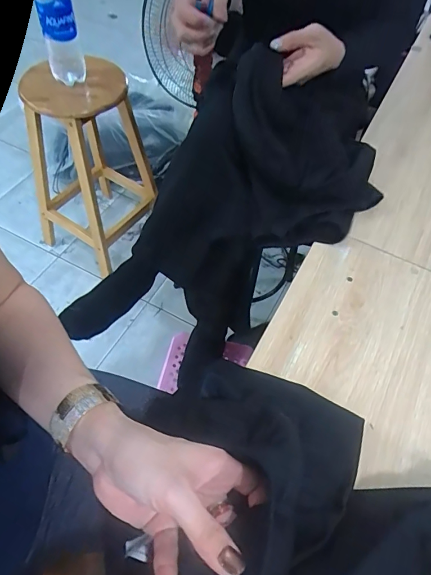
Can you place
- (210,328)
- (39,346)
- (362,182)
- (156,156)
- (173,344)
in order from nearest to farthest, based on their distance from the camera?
(39,346), (362,182), (210,328), (173,344), (156,156)

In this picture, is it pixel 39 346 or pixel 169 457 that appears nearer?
pixel 169 457

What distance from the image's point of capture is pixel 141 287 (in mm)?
938

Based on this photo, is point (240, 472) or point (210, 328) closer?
point (240, 472)

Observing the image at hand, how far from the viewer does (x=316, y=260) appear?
0.62 metres

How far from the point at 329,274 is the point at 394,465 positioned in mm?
260

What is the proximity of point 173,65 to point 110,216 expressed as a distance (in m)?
0.66

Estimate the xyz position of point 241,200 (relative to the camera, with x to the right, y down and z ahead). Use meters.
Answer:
(0.042, -0.140, 0.676)

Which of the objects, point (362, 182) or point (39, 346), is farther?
point (362, 182)

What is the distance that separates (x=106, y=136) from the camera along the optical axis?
1.50 metres

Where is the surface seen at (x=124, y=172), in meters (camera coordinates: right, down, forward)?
(-0.346, -0.435, 1.586)

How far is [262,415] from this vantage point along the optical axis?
373 millimetres

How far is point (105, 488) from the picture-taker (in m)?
0.28

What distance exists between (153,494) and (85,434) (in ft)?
0.22

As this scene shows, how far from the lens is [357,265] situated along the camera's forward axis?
62.3 centimetres

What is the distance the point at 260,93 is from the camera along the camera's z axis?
0.60 m

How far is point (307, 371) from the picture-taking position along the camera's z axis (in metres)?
0.53

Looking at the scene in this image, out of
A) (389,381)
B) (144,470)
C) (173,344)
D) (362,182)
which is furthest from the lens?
(173,344)

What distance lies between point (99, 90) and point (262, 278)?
2.777ft

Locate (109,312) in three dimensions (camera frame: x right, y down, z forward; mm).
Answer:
(-256, 60, 1013)

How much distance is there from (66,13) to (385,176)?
0.81 m

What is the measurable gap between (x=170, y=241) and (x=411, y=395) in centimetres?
47.6

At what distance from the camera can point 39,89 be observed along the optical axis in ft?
3.47
